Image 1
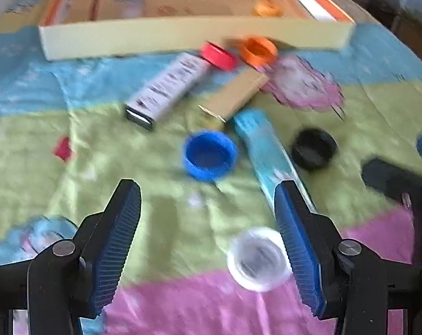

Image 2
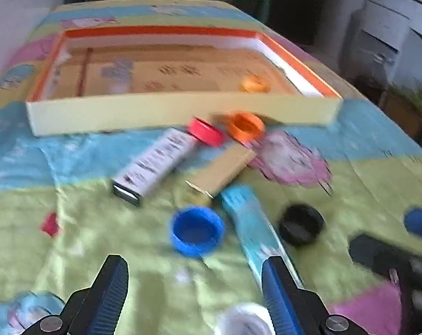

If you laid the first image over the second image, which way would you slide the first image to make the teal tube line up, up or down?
down
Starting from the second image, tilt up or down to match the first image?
down
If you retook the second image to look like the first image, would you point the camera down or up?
down
